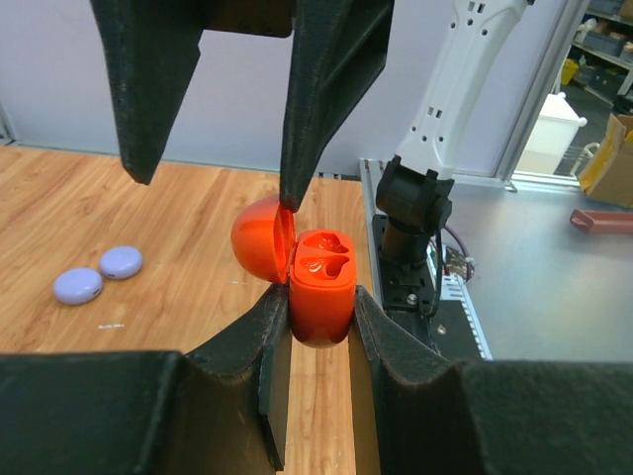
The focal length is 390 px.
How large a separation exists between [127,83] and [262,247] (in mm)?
66

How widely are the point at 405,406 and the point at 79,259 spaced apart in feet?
1.796

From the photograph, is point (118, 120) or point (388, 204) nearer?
point (118, 120)

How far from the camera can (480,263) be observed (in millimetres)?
568

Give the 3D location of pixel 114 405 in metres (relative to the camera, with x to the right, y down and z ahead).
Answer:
(-0.017, 0.013, 0.031)

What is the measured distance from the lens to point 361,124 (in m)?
0.759

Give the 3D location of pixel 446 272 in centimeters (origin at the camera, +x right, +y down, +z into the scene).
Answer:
(17.4, 4.4, 54.3)

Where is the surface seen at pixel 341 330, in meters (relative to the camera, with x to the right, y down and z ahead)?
(0.006, 0.027, 0.117)

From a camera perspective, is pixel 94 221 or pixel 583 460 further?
pixel 94 221

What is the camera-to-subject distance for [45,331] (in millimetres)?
402

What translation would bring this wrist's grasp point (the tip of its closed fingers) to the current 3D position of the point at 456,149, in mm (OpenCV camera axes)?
(153, -122, 290)

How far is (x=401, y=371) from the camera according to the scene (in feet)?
0.218

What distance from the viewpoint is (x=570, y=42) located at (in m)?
0.638

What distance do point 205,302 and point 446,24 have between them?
23.41 inches

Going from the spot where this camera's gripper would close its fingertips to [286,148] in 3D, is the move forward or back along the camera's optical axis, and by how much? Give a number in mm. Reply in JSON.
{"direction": "back", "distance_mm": 33}

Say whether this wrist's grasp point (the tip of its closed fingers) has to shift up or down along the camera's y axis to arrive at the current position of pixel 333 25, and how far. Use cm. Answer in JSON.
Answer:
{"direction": "up", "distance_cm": 7.7}

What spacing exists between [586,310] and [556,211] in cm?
26.7

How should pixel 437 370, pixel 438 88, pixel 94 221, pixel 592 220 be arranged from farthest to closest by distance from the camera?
pixel 592 220
pixel 94 221
pixel 438 88
pixel 437 370

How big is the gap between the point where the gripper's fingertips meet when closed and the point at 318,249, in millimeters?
27

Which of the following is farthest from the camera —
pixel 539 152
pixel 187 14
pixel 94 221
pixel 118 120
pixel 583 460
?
pixel 539 152

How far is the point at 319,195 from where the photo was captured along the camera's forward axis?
67.3 cm

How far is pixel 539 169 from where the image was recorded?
67.65 inches

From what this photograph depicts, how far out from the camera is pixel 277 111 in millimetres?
743

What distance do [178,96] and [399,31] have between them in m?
0.624

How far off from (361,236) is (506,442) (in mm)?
567

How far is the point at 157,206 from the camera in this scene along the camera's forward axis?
23.61 inches
